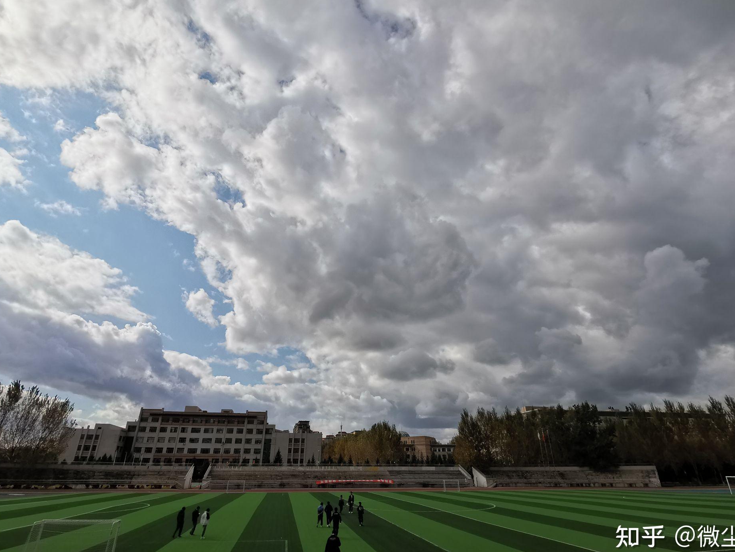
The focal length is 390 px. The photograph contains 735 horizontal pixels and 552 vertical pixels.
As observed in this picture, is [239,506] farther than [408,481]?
No

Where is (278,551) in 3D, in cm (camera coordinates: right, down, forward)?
(-473, 1460, 2079)

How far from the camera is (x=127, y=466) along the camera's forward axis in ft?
241

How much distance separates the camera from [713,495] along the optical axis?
5876cm

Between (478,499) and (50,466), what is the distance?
78.3 meters

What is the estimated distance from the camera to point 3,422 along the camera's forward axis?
254 ft

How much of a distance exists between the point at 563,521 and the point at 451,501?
56.7ft

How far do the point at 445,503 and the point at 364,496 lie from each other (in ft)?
44.1

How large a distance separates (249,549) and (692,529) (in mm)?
29843

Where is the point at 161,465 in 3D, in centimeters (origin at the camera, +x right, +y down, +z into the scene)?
(-4076, 3740, 7629)

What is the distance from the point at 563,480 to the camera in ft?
268

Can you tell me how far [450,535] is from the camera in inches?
1007

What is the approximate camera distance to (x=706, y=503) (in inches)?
1737

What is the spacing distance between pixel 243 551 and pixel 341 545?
5.49 meters

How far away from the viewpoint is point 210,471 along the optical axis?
73.4m

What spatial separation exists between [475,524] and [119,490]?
57.0m

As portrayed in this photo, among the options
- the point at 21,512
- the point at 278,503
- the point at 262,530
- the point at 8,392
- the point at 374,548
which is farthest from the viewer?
the point at 8,392

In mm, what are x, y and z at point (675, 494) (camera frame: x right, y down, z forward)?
(45576, 32426, 59680)

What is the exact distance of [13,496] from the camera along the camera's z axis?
157 ft

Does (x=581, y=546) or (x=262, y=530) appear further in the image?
(x=262, y=530)

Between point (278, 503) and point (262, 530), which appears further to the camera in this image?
point (278, 503)

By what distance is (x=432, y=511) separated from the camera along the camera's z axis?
37.1 m

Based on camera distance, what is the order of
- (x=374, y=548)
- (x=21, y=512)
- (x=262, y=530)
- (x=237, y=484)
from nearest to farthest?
1. (x=374, y=548)
2. (x=262, y=530)
3. (x=21, y=512)
4. (x=237, y=484)
